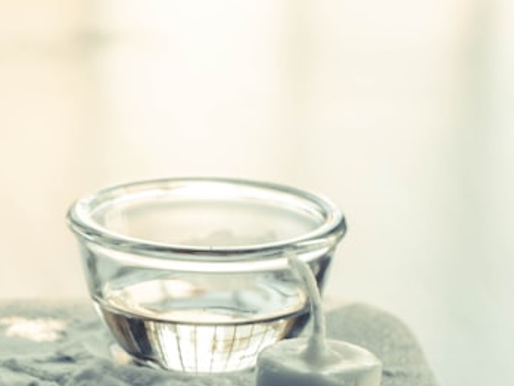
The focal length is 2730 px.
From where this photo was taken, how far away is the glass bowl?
The depth of the glass bowl is 0.697 meters.
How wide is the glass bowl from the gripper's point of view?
Measured across, the glass bowl comes to 0.065 meters.
